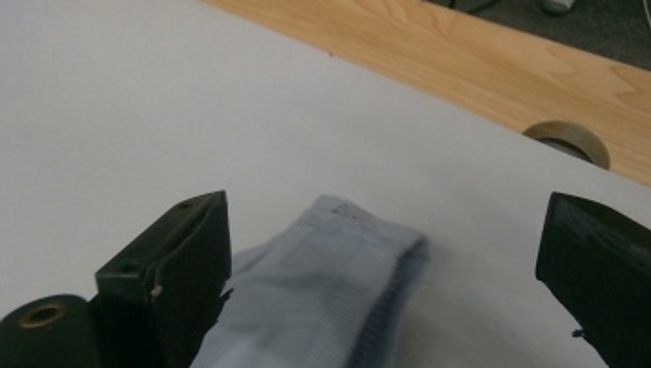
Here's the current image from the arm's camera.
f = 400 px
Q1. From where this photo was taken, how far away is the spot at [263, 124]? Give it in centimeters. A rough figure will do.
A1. It's about 25 centimeters away.

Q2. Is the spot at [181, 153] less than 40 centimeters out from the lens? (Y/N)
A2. Y

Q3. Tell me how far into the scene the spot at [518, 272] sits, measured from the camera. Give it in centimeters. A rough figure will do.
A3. I'd say 18 centimeters.

